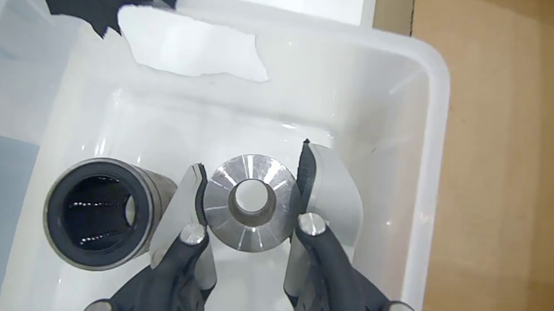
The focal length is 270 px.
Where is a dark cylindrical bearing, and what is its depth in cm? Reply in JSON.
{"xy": [105, 207], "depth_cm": 14.6}
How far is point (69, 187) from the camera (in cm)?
12.0
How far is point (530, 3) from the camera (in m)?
0.22
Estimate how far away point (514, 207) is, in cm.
19.8
